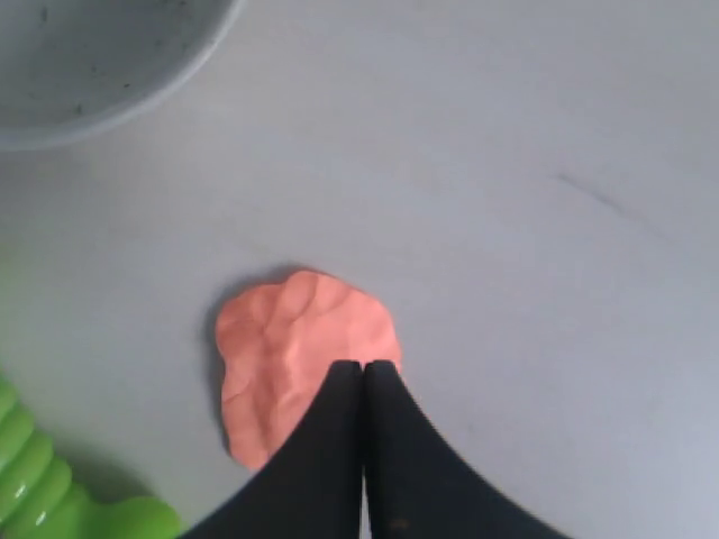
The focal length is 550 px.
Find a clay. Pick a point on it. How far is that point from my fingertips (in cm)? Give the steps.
Where the fingertips would meet: at (365, 402), depth ≈ 12.0 cm
Clay: at (283, 331), depth ≈ 18.5 cm
Forward = object depth − fingertip depth = 18.5 − 12.0 = 6.5 cm
Right of the fingertips ≈ -2.6 cm
Down from the fingertips ≈ -0.6 cm
Distance = √(forward² + right² + down²) = √(6.5² + (-2.6)² + (-0.6)²) = 7.0 cm
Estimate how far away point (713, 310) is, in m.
0.212
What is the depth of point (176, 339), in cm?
19.1
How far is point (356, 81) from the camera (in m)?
0.200
